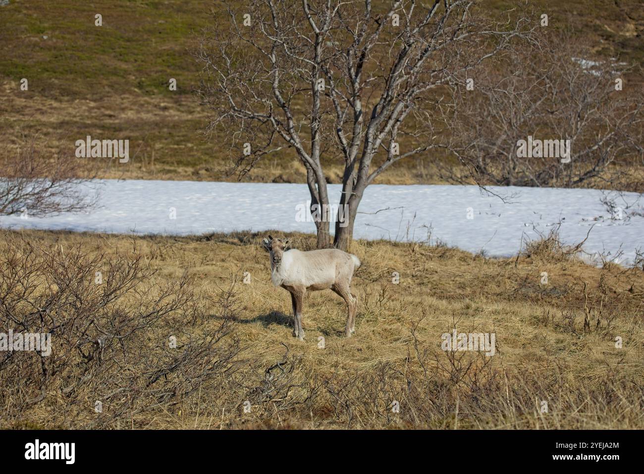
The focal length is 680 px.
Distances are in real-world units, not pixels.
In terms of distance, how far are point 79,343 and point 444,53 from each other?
978 cm

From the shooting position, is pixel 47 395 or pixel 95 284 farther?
pixel 95 284

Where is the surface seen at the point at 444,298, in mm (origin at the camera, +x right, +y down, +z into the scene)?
(2059, 1031, 11422)

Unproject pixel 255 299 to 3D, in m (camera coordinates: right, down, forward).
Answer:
(-1.02, 0.96, 10.48)

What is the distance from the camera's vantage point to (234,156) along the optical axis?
26.9 meters

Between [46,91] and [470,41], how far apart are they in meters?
36.3

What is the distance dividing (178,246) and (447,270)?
5726 mm

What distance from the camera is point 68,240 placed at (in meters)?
14.5

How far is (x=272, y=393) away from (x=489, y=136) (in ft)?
69.5

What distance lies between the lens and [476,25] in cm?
1276

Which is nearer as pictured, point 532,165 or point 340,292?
point 340,292

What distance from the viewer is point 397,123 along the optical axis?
44.9ft

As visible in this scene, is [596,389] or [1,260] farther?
[1,260]

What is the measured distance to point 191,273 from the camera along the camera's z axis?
11977 millimetres

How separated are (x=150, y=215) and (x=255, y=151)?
21.0ft

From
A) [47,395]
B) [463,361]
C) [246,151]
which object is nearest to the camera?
[47,395]

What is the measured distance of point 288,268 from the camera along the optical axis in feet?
26.9

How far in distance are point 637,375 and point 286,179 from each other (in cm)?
2070

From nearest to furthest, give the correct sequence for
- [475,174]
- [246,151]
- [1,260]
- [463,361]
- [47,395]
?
[47,395], [463,361], [1,260], [246,151], [475,174]

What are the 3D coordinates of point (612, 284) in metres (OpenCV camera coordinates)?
(5.21, 0.85, 12.16)

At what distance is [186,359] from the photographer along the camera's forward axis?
6547 mm

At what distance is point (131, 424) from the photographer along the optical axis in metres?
5.61

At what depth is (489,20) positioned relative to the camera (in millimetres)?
13180
